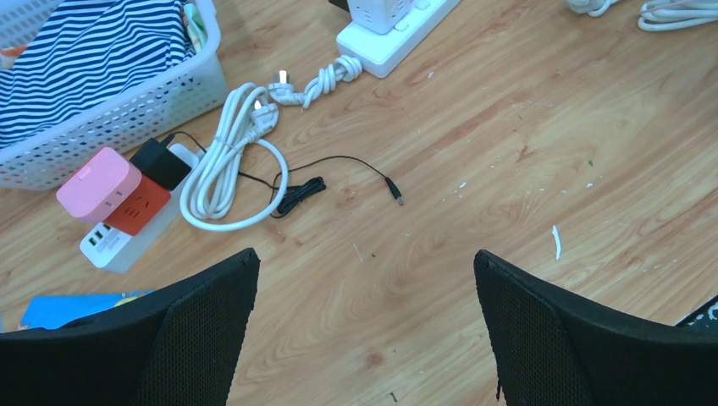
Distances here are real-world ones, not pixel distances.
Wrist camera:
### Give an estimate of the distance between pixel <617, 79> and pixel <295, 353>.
~0.458 m

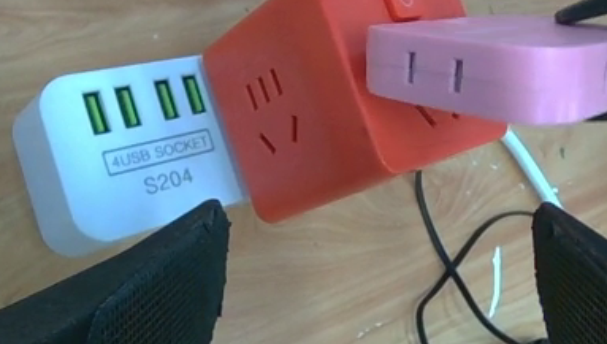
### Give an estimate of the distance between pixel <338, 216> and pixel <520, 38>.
~0.143 m

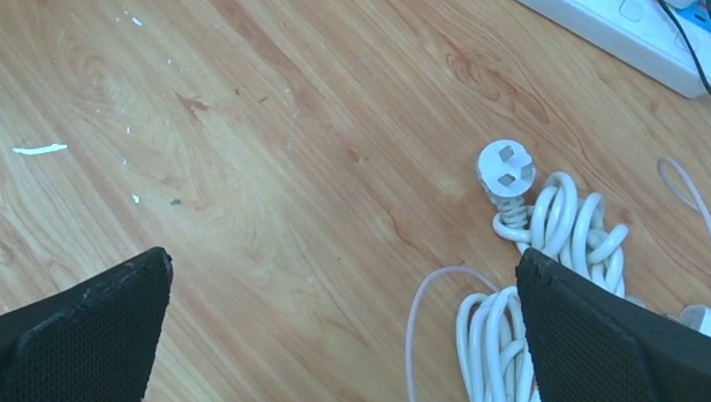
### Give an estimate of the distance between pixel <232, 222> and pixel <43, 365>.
~0.275 m

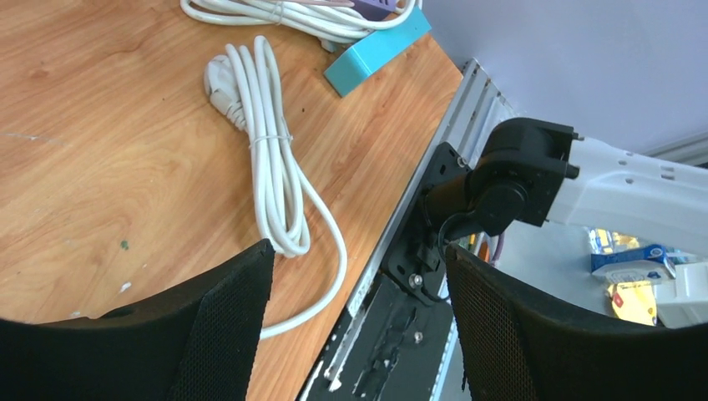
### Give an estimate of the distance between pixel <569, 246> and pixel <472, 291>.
~0.570 m

